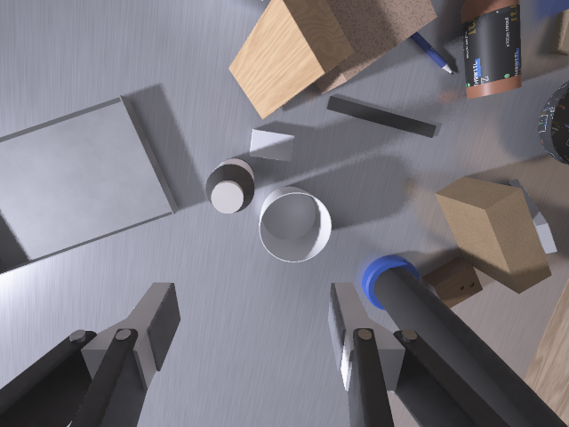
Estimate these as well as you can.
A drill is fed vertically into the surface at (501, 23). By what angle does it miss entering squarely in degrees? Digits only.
16
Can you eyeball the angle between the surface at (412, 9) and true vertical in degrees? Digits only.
90
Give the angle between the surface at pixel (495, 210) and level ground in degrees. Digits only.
1
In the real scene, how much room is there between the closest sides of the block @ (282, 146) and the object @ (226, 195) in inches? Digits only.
0.4
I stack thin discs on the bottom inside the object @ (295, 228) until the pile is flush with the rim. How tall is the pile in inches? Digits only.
2.7
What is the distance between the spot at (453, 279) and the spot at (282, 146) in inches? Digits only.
13.2
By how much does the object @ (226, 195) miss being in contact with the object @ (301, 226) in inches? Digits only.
0.9
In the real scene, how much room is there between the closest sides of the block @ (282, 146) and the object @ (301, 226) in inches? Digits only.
1.4
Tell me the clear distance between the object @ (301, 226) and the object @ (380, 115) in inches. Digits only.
4.5
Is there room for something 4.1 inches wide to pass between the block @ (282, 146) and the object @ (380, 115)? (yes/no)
No
